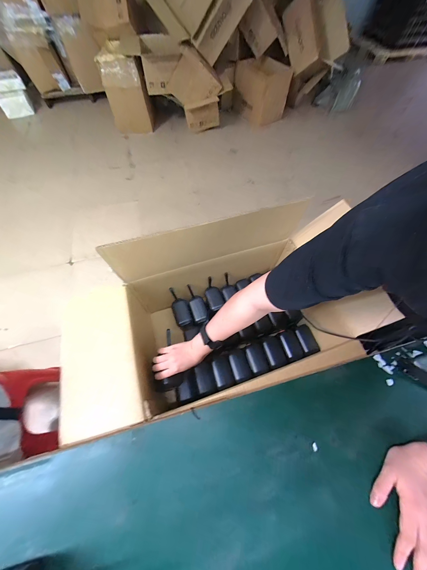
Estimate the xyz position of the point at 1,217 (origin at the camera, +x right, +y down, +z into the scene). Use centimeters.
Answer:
(-160.4, -51.1, 154.9)

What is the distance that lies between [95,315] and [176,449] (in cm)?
107.2

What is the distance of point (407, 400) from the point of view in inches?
15.12

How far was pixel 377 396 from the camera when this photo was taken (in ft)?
1.274

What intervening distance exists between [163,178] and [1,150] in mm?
1385

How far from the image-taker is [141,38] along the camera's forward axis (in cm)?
174.0

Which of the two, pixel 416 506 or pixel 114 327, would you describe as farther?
pixel 114 327

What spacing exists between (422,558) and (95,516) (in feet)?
1.552

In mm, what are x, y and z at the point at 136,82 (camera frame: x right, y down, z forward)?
(-615, -1621, 1643)

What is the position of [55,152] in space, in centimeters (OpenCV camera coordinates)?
(-142.9, -119.3, 185.2)

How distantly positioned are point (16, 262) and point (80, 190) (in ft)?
2.285

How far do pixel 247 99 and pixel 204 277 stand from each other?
2321mm

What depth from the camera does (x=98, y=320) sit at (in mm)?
1219

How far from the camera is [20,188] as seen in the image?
1673mm

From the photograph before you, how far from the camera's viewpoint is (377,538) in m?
0.309

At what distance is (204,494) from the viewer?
0.329 metres

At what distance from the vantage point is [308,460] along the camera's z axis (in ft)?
1.132

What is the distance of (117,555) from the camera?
296 mm

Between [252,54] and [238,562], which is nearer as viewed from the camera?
[238,562]

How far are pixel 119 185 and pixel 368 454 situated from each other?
2.042 metres

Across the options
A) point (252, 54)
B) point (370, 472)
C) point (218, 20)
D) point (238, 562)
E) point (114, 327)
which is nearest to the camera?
point (238, 562)

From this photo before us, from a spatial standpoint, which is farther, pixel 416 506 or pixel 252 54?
pixel 252 54

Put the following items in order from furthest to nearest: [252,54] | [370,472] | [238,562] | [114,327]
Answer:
[252,54]
[114,327]
[370,472]
[238,562]
